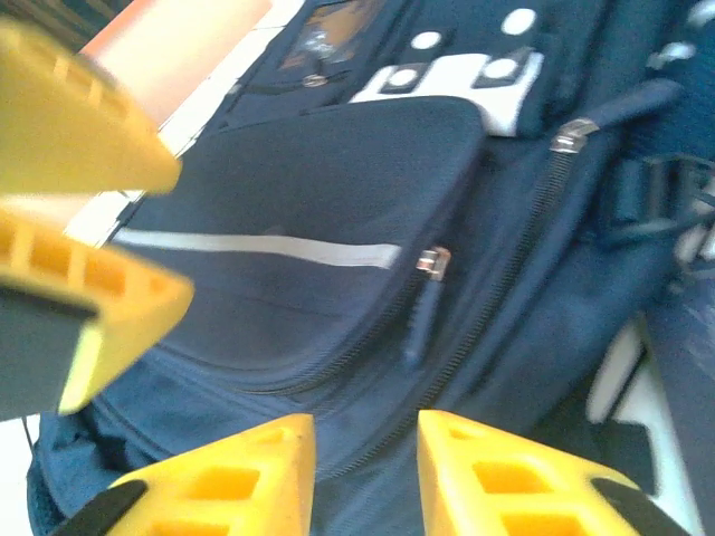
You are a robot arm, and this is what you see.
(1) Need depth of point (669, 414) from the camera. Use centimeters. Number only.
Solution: 15.5
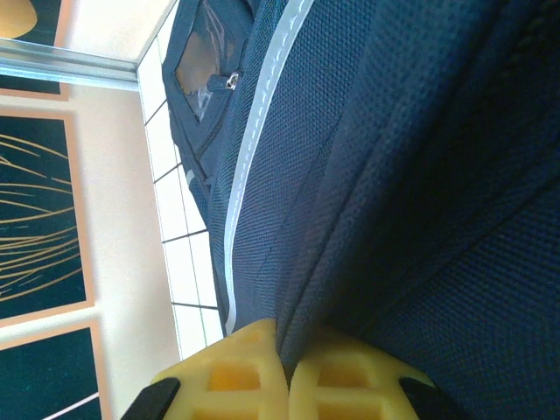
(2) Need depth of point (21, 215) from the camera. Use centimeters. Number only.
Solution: 52.4
